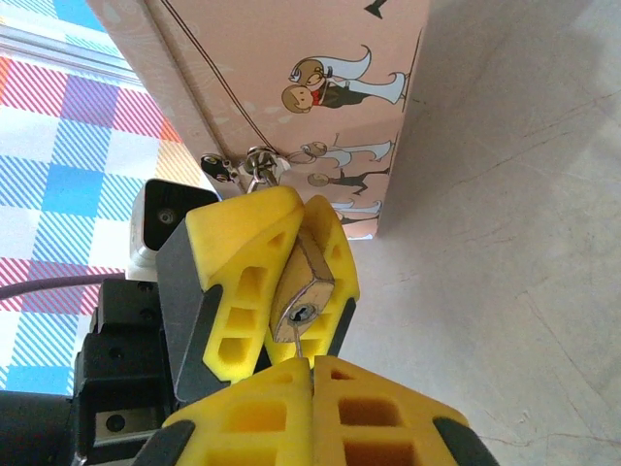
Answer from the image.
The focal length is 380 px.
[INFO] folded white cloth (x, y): Folded white cloth not found.
[INFO] estimated depth of the spot at pixel (x=235, y=125): 13.9 cm.
[INFO] can see the pink box: Yes.
